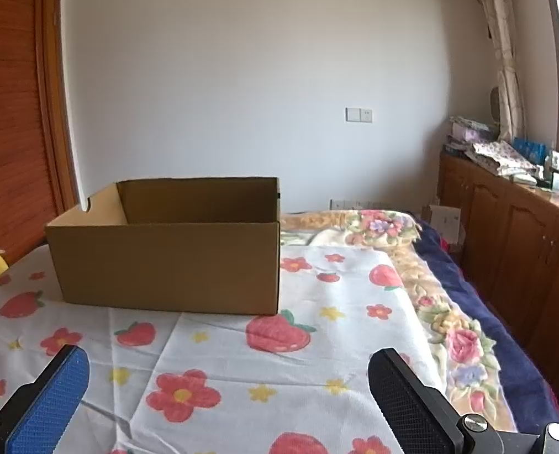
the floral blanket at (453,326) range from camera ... 76.0 cm.
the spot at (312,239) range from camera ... 125.3 cm.
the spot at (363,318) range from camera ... 40.7 cm.
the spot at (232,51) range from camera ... 187.7 cm.
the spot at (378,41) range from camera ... 183.5 cm.
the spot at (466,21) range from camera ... 172.8 cm.
